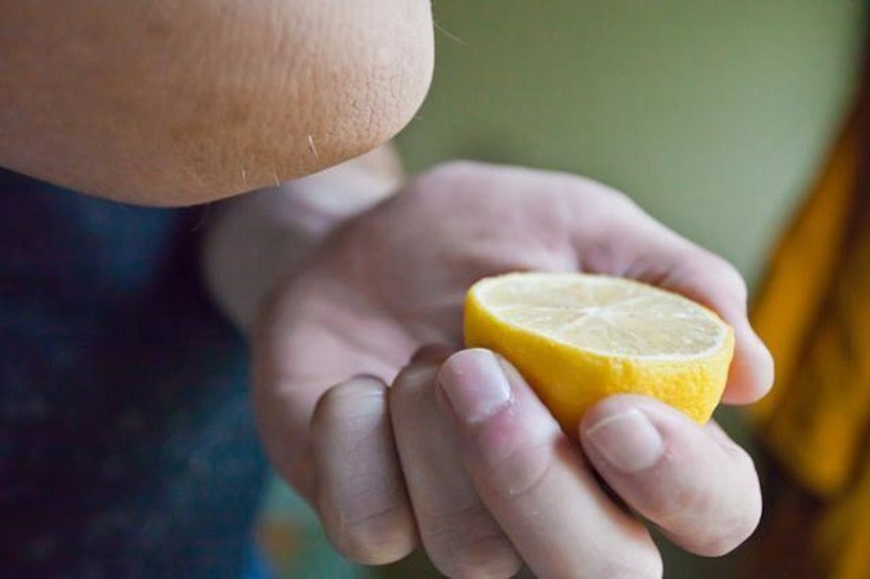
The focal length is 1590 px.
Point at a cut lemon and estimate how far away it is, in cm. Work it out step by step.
Location: (602, 340)
Endpoints: (466, 311), (727, 366)
Apparent size = √((727 - 466)² + (366 - 311)²) = 267 px
Real size ≈ 5.5 cm
Depth = focal length × real size / apparent size = 1590 × 5.5 / 267 = 32.8 cm
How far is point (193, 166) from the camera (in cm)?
26.7
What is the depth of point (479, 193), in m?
0.395
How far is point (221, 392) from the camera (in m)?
0.452
